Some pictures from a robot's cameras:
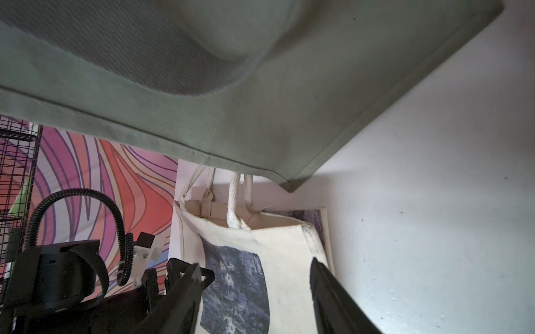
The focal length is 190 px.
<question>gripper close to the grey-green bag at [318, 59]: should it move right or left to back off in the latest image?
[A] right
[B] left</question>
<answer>[B]</answer>
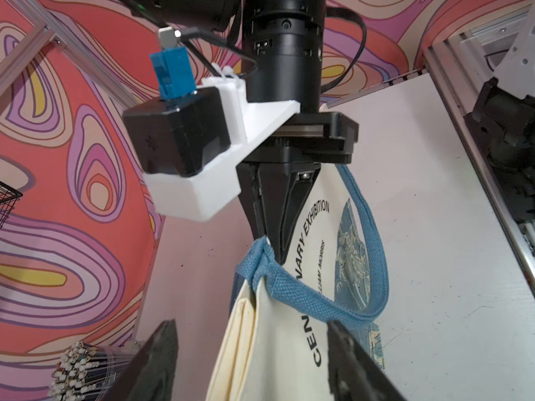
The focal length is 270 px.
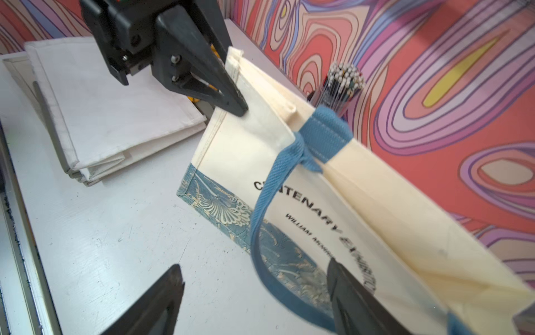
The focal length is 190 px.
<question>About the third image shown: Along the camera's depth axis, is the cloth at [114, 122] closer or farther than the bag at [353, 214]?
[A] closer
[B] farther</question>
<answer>[B]</answer>
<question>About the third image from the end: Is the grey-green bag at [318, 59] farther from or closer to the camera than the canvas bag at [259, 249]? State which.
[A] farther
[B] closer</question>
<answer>[B]</answer>
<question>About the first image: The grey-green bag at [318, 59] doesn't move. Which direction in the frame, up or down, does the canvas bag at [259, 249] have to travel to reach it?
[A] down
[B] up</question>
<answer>[B]</answer>
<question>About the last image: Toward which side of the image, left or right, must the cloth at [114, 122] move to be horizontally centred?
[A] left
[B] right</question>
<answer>[B]</answer>
